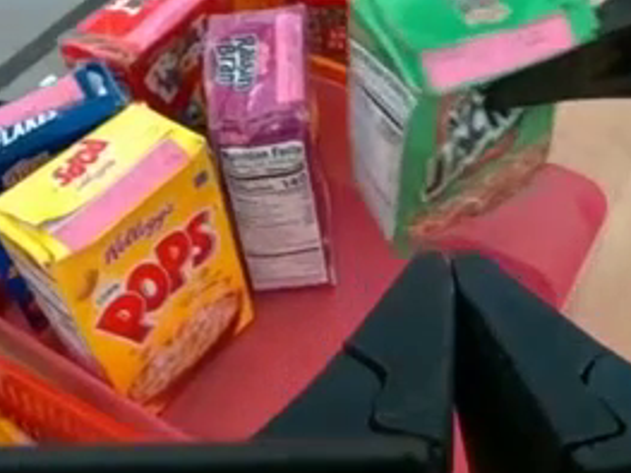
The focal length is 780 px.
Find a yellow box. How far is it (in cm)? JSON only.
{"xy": [111, 222], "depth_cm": 26.7}
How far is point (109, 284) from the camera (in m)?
0.279
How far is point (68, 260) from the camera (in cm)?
25.9
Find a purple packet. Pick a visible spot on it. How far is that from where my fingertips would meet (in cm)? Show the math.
Where the fingertips would meet: at (443, 278), depth ≈ 11.0 cm
Purple packet: at (255, 39), depth ≈ 32.8 cm
Forward = object depth - fingertip depth = 32.8 - 11.0 = 21.8 cm
Right of the fingertips ≈ -5.9 cm
Down from the fingertips ≈ -6.2 cm
Distance = sqrt(forward^2 + right^2 + down^2) = sqrt(21.8^2 + (-5.9)^2 + (-6.2)^2) = 23.4 cm
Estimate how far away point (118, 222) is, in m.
0.269
